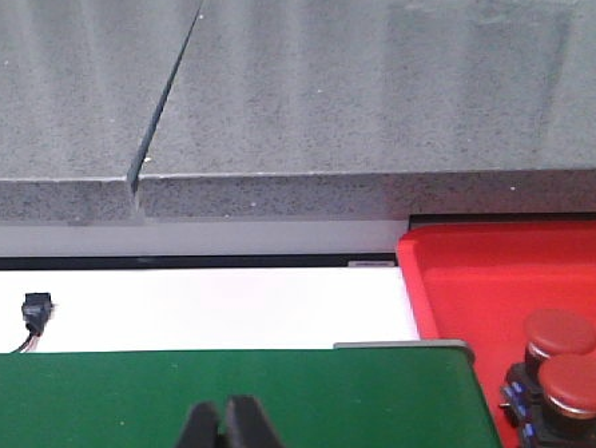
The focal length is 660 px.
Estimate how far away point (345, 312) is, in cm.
51.4
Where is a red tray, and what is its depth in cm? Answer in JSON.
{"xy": [476, 277], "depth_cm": 53.4}
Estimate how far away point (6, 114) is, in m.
0.628
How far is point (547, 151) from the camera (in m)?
0.505
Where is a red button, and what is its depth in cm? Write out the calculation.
Location: (579, 387)
Edges: (578, 355), (578, 417)
Apparent span = 417 - 355 = 62 px
True span: about 3.4 cm
Depth = focal length * true span / apparent span = 660 * 3.4 / 62 = 36.2 cm
